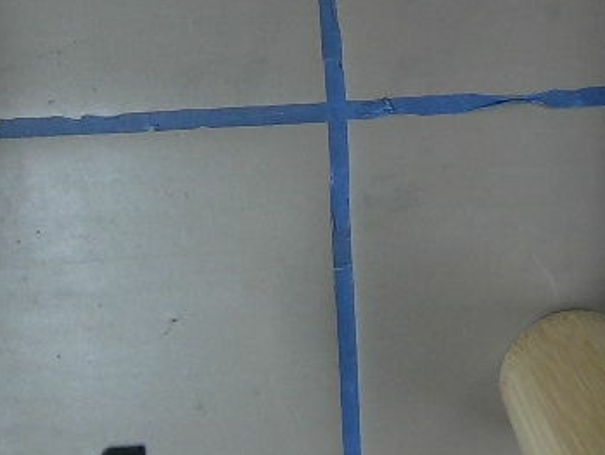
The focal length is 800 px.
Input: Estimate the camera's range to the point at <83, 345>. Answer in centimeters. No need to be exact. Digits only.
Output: 45
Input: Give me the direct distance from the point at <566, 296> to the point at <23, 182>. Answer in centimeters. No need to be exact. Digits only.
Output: 30
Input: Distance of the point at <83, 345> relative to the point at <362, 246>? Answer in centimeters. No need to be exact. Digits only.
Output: 16
